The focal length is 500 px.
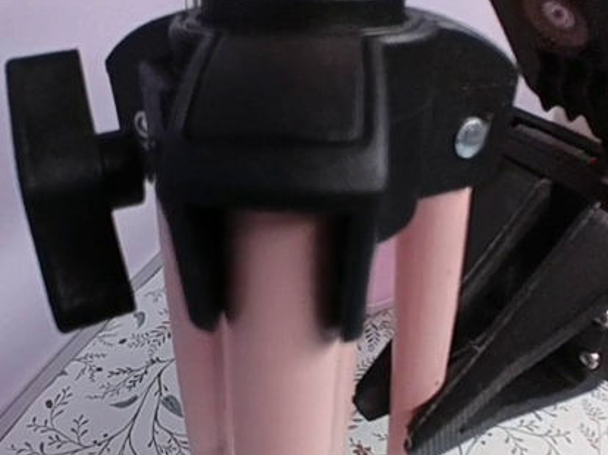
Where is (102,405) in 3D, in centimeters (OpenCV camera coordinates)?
(-18.0, 15.8, 40.2)

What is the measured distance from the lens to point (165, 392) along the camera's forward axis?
418 millimetres

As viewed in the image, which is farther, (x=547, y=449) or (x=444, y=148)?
(x=547, y=449)

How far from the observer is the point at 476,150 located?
0.236 ft

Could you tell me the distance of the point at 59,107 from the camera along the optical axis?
6.7cm

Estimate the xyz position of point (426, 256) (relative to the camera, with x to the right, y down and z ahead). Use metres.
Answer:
(0.021, 0.005, 0.082)

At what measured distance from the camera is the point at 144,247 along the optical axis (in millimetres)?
617

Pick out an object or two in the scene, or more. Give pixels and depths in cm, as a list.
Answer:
- black hub [282,85]: 4.6 cm

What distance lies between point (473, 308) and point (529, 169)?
4.6cm

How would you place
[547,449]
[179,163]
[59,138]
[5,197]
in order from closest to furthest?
[179,163], [59,138], [547,449], [5,197]

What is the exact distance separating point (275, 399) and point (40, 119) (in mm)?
51

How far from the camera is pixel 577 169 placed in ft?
0.426

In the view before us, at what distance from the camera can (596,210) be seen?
11.7cm

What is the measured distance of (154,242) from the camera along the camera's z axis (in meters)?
0.634

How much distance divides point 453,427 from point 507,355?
0.022m

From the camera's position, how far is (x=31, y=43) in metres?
0.405

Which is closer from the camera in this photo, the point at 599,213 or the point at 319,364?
the point at 319,364

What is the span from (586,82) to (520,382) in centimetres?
8.4
